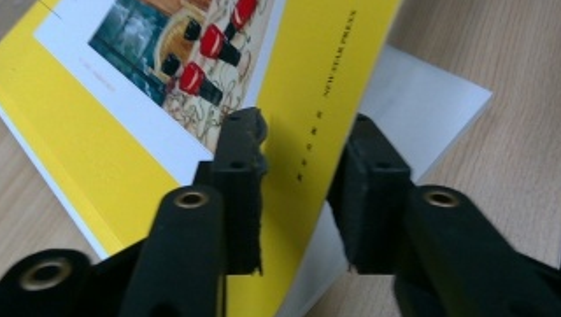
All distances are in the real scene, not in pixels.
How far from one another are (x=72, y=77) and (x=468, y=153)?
0.200 m

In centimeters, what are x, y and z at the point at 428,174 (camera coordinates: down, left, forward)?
(0.6, -5.6, 14.7)

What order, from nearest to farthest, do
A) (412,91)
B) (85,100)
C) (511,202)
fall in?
1. (511,202)
2. (412,91)
3. (85,100)

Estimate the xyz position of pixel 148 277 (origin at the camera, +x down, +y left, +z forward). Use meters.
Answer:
(0.017, 0.019, 0.055)

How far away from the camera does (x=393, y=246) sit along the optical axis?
8.1cm

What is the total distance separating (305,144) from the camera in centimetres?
9.4

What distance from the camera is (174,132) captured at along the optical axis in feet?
0.557

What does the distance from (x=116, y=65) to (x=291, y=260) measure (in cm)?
14.6

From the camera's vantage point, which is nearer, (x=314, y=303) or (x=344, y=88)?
(x=344, y=88)

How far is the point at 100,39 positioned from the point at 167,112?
0.244 feet

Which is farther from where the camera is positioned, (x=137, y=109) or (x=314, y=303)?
(x=137, y=109)

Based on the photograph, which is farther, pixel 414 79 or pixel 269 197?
pixel 414 79

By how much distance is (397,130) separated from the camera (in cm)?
15.8

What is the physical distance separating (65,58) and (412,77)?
0.618 feet

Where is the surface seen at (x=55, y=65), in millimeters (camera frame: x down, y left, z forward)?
(-54, 130, 213)

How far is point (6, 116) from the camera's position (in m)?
0.203

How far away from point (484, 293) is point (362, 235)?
3.0cm

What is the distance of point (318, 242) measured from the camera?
139 mm

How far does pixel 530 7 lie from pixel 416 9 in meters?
0.052

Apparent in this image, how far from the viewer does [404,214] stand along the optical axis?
77mm

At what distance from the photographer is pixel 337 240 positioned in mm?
138

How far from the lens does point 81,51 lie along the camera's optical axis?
0.210 meters

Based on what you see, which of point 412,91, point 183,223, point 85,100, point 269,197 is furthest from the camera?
point 85,100
